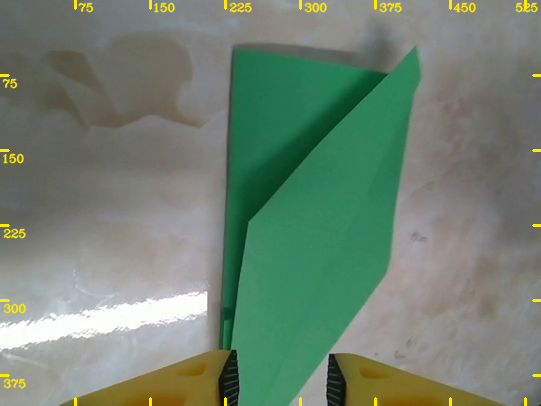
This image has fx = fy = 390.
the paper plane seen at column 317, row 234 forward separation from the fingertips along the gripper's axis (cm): 7.3
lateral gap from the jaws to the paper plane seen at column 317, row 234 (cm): right: 1.4
